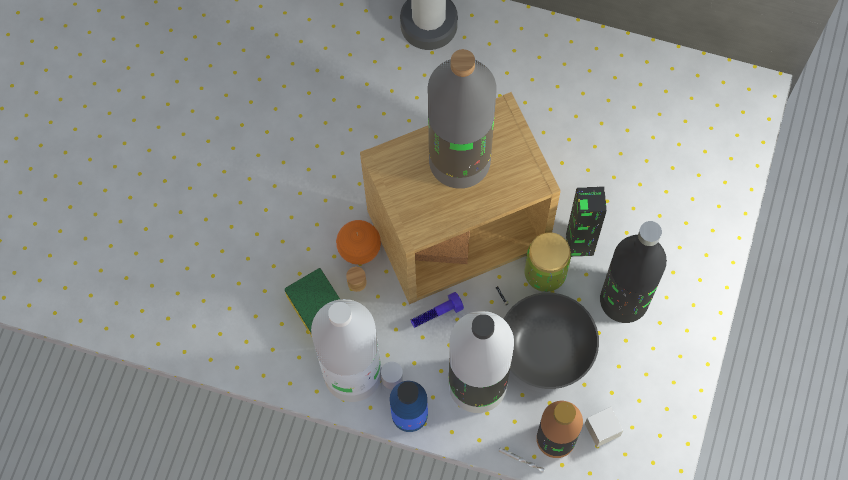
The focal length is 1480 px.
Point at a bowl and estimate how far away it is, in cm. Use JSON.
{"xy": [551, 340], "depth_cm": 224.5}
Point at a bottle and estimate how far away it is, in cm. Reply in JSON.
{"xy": [409, 406], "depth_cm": 209.7}
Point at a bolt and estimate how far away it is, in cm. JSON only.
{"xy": [439, 310], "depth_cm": 224.4}
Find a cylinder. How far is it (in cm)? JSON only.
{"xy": [391, 374], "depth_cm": 219.2}
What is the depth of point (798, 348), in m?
2.881
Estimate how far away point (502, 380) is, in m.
2.082
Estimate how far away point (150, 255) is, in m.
2.304
